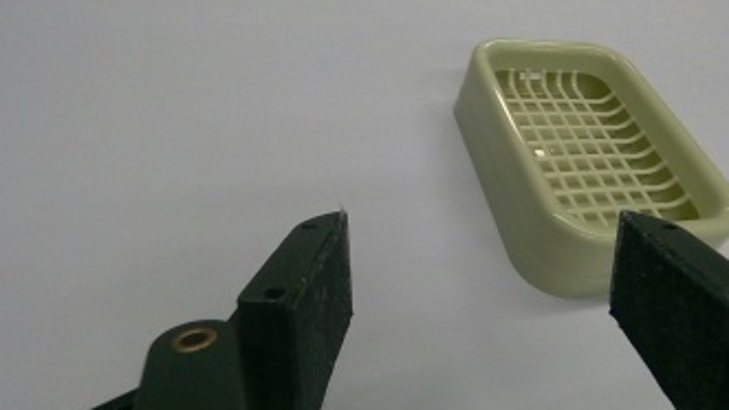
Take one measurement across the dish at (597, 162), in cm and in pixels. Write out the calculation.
True size ≈ 9.1 cm
Edge pixels: (486, 195), (673, 112)
Size in pixels = √((673 − 486)² + (195 − 112)²) = 205 px
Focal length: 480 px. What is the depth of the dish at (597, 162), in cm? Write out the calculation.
Distance from the camera = focal length × true size / size in pixels = 480 × 9.1 / 205 = 21.3 cm
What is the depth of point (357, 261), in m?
0.173
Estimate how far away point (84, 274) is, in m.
0.153
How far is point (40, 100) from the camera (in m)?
0.197
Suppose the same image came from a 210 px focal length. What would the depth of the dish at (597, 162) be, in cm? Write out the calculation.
Distance from the camera = focal length × true size / size in pixels = 210 × 9.1 / 205 = 9.3 cm
